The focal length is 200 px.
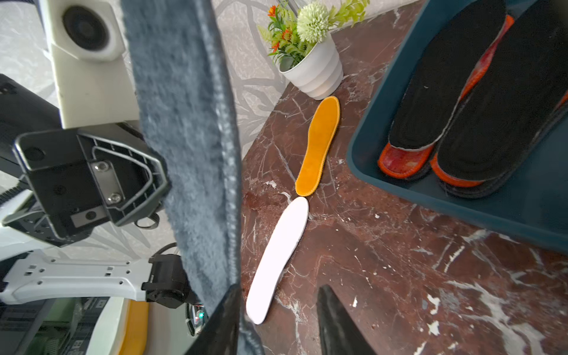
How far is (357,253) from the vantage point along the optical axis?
0.287 metres

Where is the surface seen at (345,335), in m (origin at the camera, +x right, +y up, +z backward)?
(0.022, -0.047, -0.064)

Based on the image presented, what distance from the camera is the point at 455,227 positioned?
0.733ft

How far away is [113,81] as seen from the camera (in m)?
0.144

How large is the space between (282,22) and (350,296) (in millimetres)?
492

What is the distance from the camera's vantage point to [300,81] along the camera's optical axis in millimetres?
455

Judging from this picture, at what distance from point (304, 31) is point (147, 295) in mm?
550

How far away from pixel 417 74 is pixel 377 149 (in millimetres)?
117

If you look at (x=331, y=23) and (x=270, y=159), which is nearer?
(x=331, y=23)

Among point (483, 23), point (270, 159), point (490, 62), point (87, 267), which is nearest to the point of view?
point (490, 62)

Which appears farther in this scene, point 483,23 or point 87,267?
point 87,267

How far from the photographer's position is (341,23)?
38.4cm

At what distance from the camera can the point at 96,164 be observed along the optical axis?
0.129 m

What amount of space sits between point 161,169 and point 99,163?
62 millimetres

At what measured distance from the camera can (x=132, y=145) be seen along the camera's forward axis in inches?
4.44

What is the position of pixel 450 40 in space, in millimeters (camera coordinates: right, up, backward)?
(244, 181, -280)

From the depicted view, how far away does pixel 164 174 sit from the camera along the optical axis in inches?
4.04
